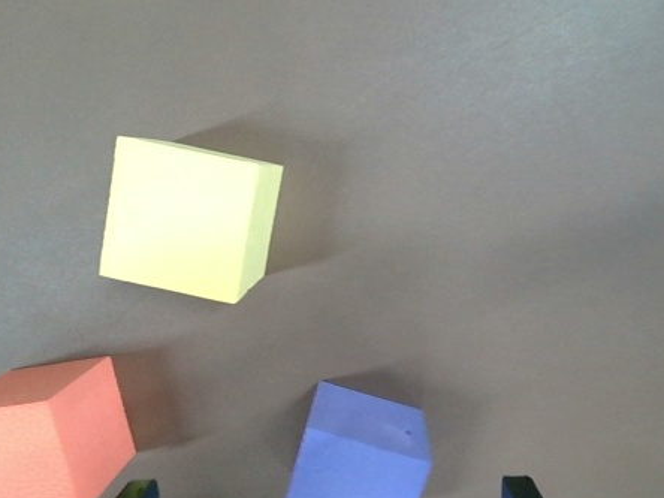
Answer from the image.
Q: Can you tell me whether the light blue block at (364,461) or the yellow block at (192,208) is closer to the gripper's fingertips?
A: The light blue block
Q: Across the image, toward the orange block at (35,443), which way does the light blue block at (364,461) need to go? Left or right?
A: Left
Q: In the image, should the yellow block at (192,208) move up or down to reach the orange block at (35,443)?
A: Down
